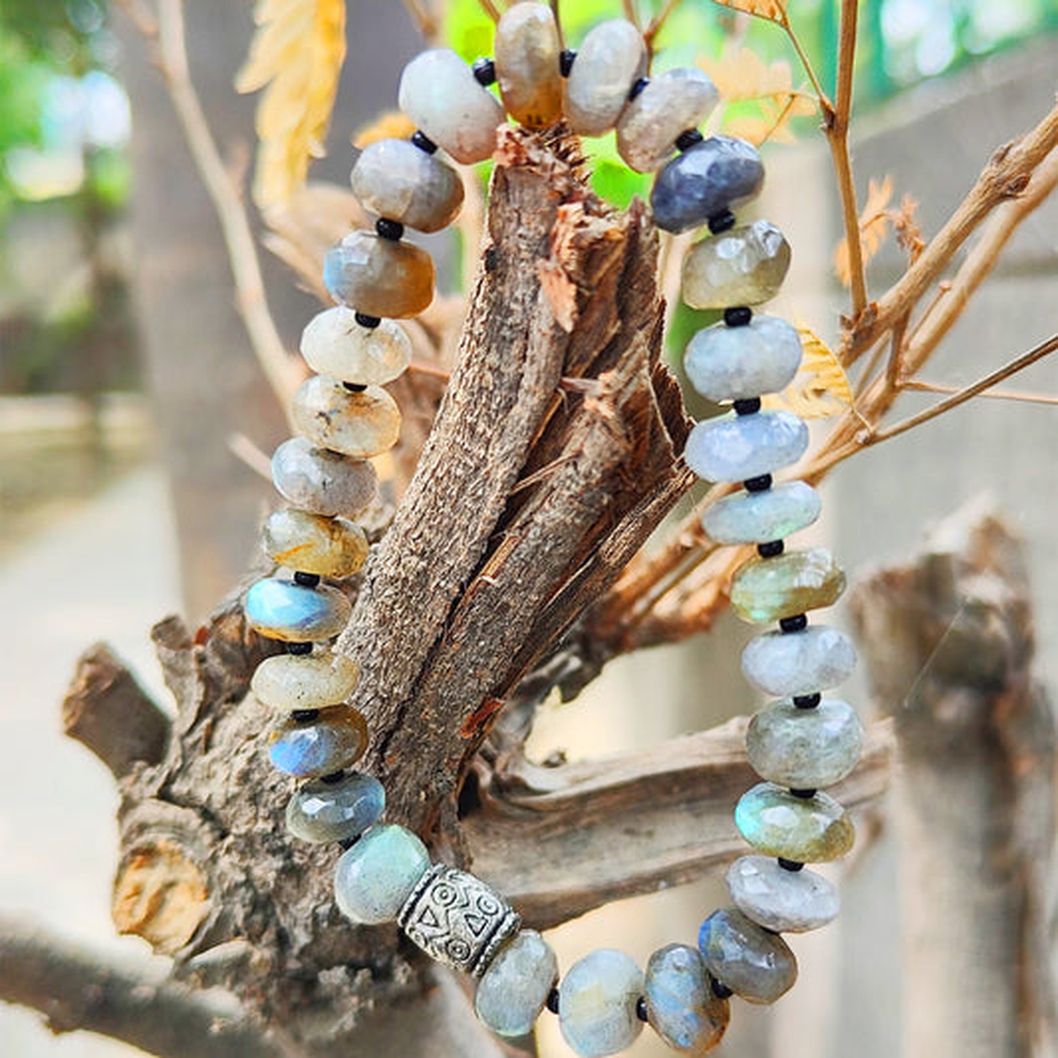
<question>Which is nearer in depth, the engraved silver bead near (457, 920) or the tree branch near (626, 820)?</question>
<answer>engraved silver bead</answer>
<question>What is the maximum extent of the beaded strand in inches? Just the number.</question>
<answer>3.1</answer>
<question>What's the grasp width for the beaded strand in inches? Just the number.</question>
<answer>1.7</answer>
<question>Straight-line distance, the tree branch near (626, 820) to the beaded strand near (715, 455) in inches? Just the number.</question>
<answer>1.7</answer>
